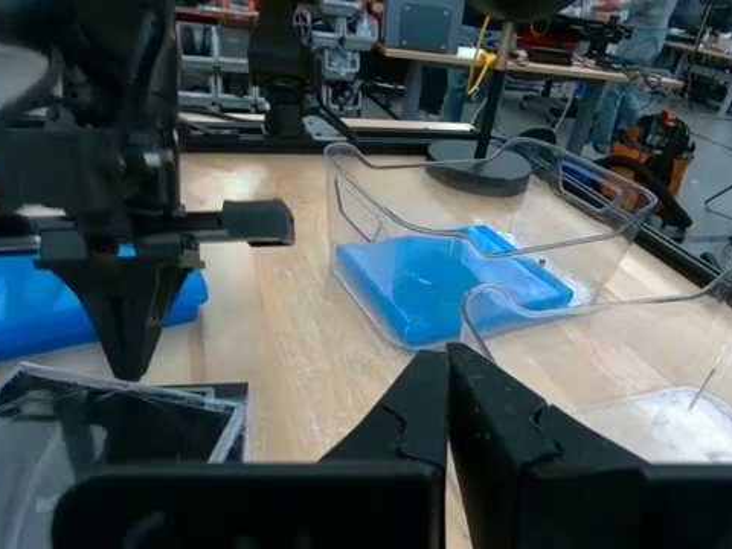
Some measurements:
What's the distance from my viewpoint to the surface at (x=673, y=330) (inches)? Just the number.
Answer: 16.8
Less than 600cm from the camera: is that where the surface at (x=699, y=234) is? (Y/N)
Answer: Y.
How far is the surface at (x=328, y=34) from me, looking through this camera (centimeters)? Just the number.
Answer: 205.2
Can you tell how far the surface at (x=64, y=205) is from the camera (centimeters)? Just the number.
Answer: 21.5
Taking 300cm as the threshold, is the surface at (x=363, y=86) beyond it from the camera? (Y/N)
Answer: N.
